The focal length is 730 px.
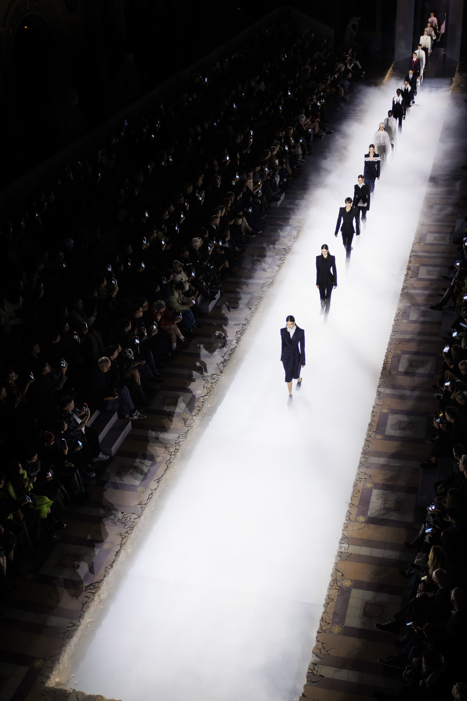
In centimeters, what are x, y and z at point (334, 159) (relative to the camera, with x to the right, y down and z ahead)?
(279, -525, 2003)

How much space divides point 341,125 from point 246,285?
11.0m

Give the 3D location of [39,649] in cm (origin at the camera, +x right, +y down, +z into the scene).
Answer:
(-199, 306, 745)

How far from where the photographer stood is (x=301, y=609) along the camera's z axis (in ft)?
25.0

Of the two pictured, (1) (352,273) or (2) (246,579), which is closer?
(2) (246,579)

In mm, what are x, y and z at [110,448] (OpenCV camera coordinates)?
(-1659, 1316, 9816)

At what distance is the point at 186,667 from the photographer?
716cm

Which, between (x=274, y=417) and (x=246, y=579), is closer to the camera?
(x=246, y=579)

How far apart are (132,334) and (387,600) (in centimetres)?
520

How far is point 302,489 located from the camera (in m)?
9.11

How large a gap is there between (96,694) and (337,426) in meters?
4.75

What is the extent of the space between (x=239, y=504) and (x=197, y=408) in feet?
6.99

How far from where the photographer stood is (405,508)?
865 centimetres

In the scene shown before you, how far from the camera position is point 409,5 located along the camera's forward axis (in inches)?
1181

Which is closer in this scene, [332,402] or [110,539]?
[110,539]

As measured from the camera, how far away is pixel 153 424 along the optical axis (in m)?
10.4

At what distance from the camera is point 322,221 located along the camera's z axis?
1646 cm

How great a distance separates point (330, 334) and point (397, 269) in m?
2.77

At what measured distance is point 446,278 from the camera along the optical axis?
13.5 meters

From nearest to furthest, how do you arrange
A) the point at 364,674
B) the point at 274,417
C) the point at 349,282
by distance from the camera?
the point at 364,674 < the point at 274,417 < the point at 349,282

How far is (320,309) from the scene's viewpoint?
1301 cm

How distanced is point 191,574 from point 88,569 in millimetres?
1180

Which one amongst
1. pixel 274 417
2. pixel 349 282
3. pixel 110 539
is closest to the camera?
pixel 110 539
